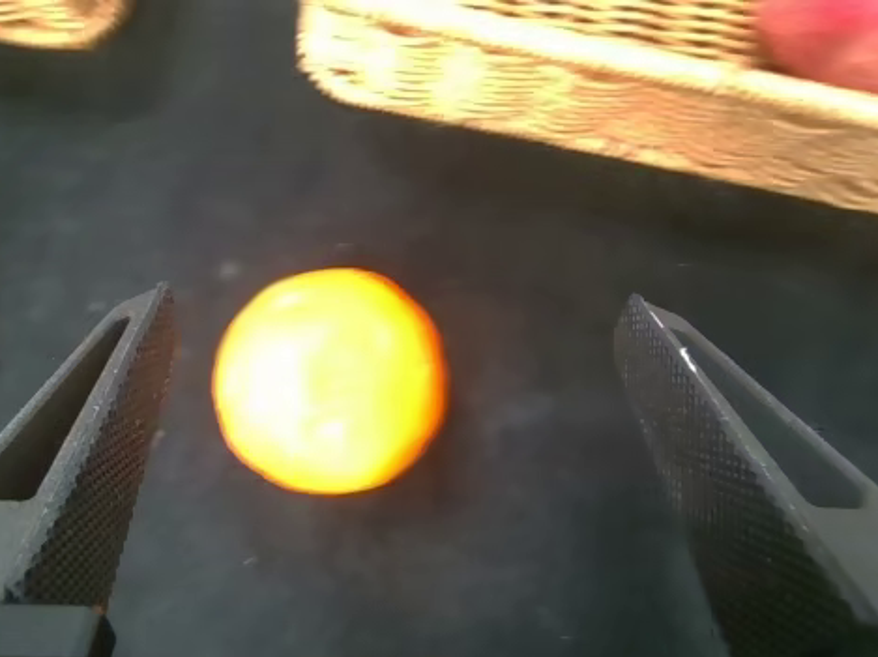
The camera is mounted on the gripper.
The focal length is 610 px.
Side to side, the width of the orange is about 6.9 centimetres.
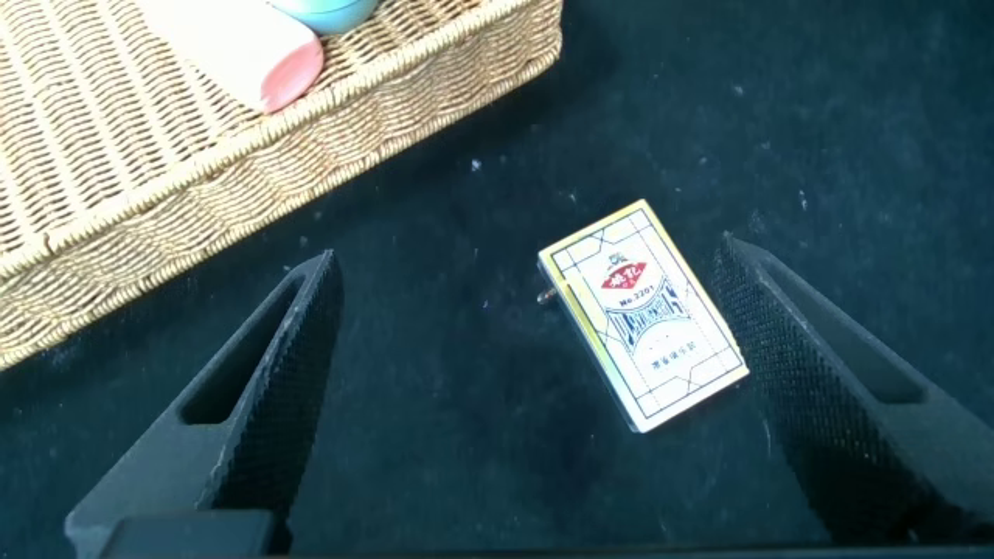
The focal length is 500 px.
Side to side, the width of the box is about 6.1 centimetres.
